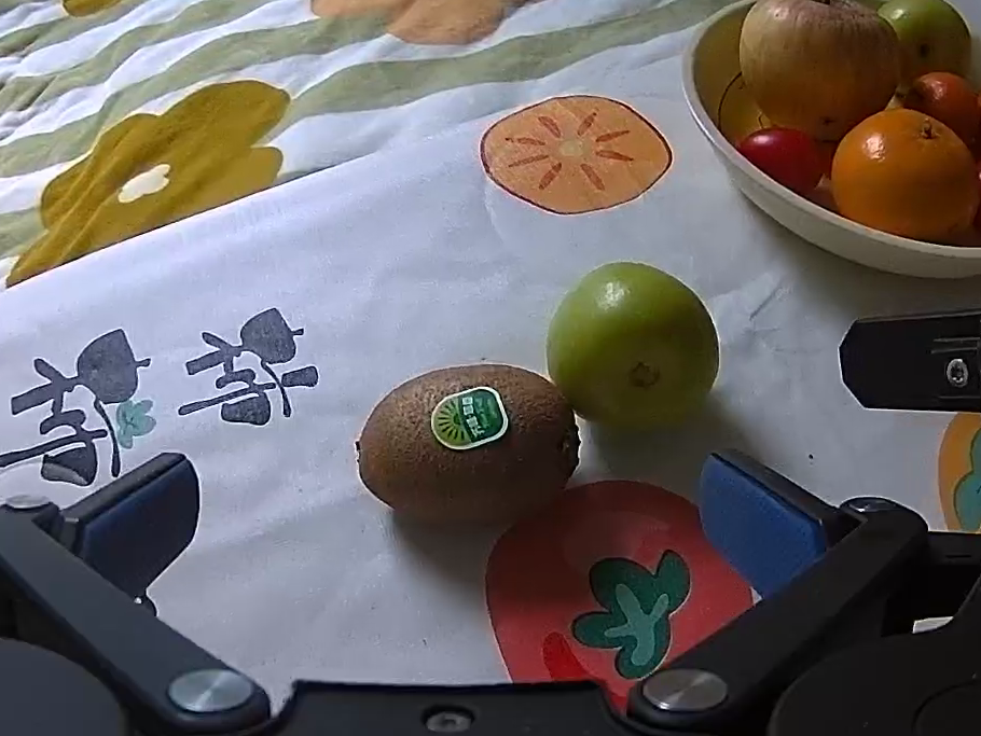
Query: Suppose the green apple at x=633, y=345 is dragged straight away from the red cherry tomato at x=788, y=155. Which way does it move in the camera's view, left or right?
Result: Left
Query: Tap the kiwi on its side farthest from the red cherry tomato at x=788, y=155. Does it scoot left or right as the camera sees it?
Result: Right
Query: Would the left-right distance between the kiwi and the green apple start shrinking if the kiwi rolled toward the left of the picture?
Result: No
